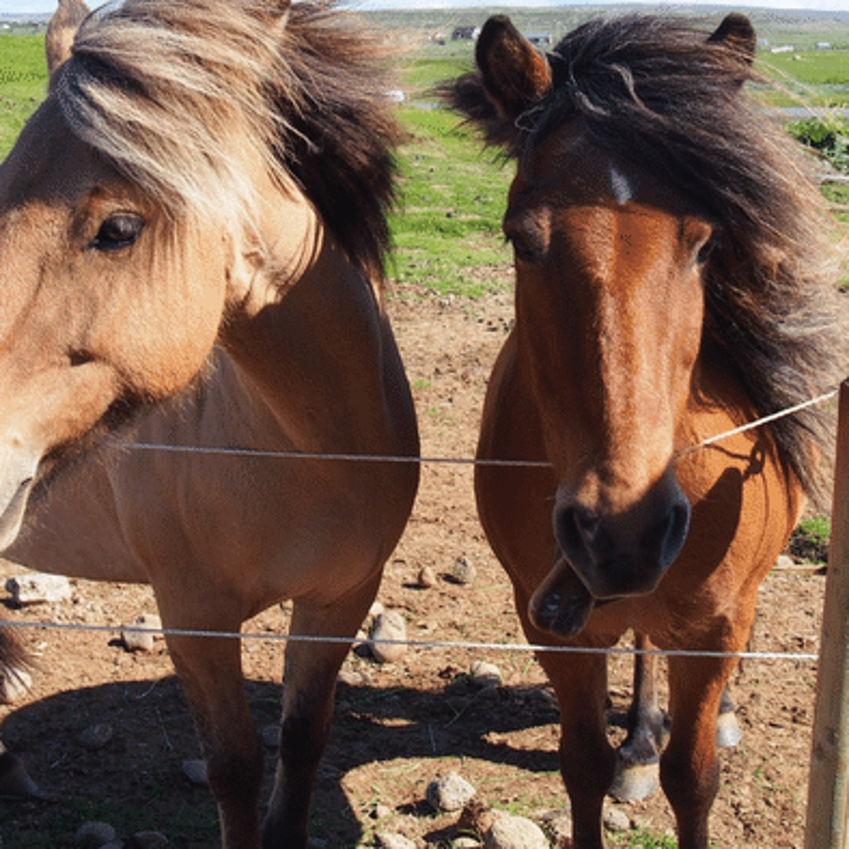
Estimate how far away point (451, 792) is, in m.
3.535
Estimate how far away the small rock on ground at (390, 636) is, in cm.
458.2
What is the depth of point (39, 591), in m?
4.934
